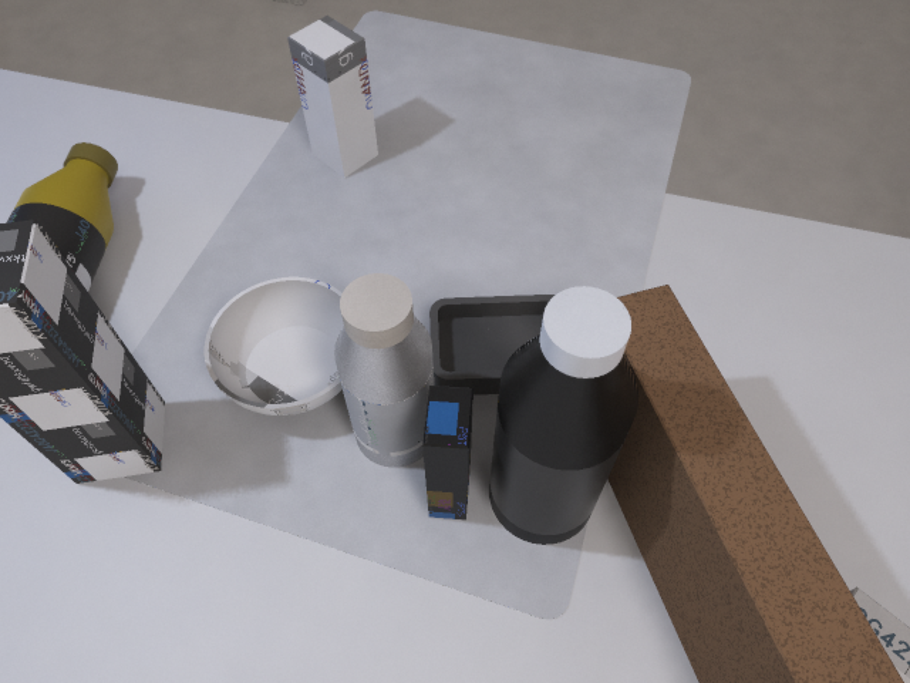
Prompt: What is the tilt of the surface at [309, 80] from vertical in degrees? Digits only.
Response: 0

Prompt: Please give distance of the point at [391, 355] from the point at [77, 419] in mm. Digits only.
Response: 149

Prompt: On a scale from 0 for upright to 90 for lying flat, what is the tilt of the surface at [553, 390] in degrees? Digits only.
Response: 25

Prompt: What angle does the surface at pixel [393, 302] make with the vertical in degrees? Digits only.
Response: 90

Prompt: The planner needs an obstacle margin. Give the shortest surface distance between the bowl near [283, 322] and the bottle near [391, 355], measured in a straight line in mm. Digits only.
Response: 5

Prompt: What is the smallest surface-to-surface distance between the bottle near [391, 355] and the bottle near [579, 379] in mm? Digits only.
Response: 36

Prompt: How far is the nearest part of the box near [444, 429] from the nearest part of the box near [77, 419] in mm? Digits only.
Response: 145

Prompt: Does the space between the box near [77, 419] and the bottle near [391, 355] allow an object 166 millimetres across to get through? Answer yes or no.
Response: No

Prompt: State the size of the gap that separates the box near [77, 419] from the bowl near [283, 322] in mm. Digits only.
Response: 32

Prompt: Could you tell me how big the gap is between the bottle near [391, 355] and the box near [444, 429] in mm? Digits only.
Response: 8

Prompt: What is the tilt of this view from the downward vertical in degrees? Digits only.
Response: 33

